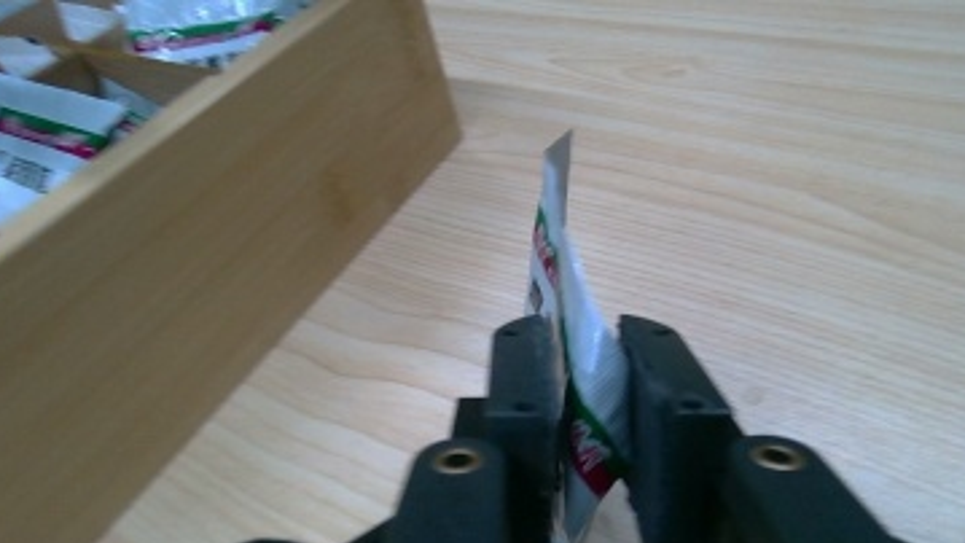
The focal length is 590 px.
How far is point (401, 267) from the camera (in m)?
0.21
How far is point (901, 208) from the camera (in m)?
0.19
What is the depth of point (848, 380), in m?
0.16
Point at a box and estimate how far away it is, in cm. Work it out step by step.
Location: (146, 280)
Edges: (54, 194), (247, 370)
Size in pixels = sqrt((247 - 54)^2 + (370 - 194)^2) = 261 px
Physical size: about 7.2 cm
Distance from the camera = focal length * physical size / size in pixels = 590 * 7.2 / 261 = 16.3 cm
